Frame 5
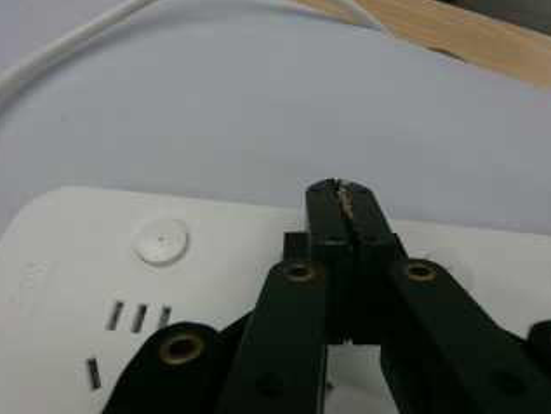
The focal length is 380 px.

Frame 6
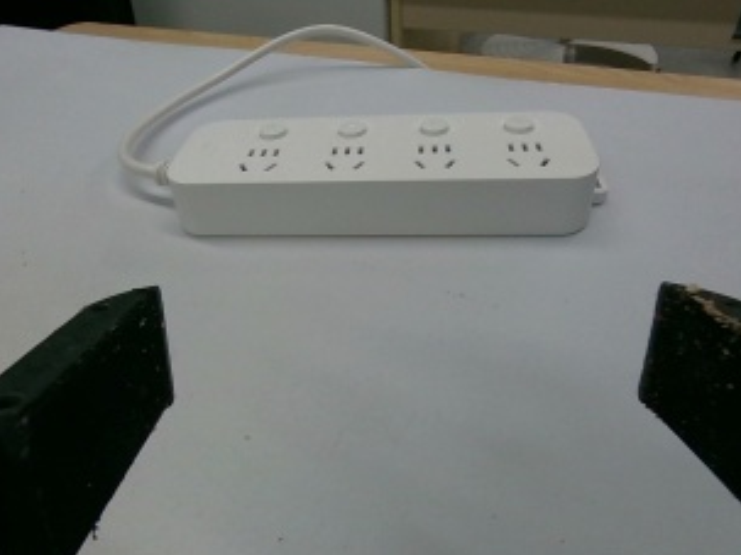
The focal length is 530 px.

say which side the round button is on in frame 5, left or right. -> Left.
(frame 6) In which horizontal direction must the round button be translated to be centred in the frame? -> Left.
